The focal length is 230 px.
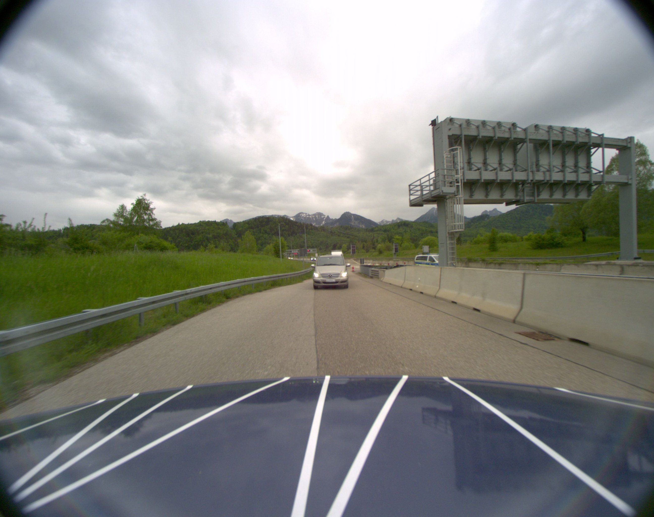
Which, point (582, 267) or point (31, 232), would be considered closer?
point (31, 232)

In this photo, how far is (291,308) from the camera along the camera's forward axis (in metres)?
7.97

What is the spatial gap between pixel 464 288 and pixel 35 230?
19.3 meters

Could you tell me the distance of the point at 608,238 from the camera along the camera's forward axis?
131 ft

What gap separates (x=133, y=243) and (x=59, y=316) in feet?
51.3

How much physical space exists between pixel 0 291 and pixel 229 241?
4127 centimetres

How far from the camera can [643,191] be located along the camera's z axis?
31.2m

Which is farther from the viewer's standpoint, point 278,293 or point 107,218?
point 107,218

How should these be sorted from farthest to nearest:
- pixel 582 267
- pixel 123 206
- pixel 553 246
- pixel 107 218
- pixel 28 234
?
pixel 107 218
pixel 553 246
pixel 123 206
pixel 582 267
pixel 28 234

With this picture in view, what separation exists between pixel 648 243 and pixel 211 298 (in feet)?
182

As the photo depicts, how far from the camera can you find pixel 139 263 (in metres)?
11.9

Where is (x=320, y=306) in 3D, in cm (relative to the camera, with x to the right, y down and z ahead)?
(-30, 162, 827)

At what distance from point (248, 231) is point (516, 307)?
69590mm

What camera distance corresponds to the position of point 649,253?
27.8 metres

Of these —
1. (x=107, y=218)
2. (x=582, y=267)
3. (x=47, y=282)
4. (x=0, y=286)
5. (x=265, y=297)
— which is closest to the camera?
(x=0, y=286)

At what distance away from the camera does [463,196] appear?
13.8 meters

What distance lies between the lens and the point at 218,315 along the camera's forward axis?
717cm

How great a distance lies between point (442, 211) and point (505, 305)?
27.9 ft

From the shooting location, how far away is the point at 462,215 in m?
11.8

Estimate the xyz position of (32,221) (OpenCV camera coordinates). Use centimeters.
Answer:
(-1510, -204, 1172)

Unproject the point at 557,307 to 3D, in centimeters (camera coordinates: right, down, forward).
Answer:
(439, 89, 439)

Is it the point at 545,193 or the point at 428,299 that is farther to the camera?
the point at 545,193

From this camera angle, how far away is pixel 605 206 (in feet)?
112
